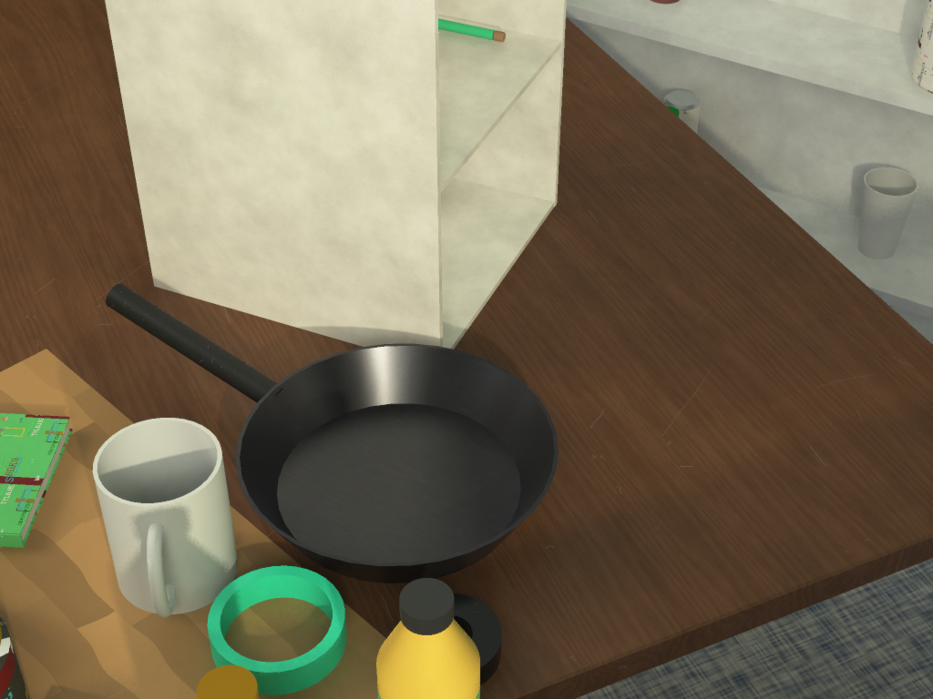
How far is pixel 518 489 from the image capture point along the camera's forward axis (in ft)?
3.65

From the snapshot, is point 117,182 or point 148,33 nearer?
point 148,33

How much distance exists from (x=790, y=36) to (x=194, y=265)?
989 mm

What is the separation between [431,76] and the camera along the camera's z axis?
41.38 inches

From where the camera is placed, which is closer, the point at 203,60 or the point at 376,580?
the point at 376,580

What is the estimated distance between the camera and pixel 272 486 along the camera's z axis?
3.630ft

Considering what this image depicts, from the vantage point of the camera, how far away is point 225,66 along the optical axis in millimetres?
1126

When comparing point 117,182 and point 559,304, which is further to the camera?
point 117,182

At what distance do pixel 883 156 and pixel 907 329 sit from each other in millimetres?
845

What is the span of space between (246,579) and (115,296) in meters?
0.30

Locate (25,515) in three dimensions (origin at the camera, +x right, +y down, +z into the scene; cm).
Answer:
(-32.5, 12.3, 107.6)

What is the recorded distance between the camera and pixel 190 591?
1.01 m

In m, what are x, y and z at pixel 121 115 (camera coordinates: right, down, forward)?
(-0.365, -0.248, 1.545)

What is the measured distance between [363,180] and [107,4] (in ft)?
0.80

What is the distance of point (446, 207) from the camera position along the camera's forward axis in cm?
140.1

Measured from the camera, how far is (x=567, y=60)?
1.64 m

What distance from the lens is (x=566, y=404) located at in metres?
1.19
